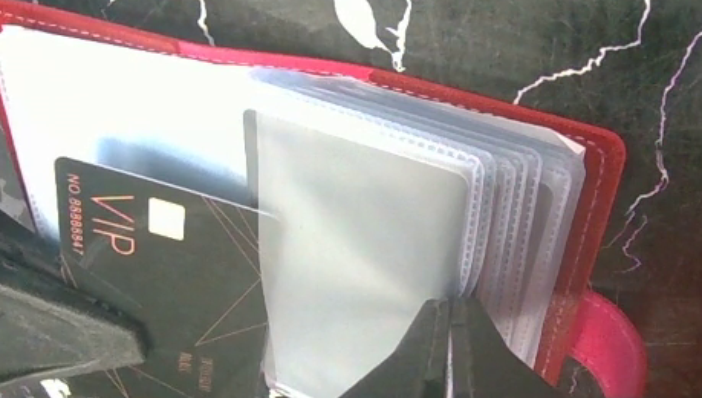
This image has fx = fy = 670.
1. Point [161, 276] closer than 400 mm to the lens? (yes/no)
yes
2. Compare point [289, 311] with point [635, 308]: which one is closer to the camera?
point [635, 308]
3. What's the distance to point [554, 299] from the camera position?
around 149 mm
4. Please report the distance between the lens and point [666, 84].
around 121 mm
5. Quick one: point [396, 78] nearer the lens than point [211, 300]? (yes/no)
yes
6. From point [554, 299], how far is point [211, 300]?
around 89 mm
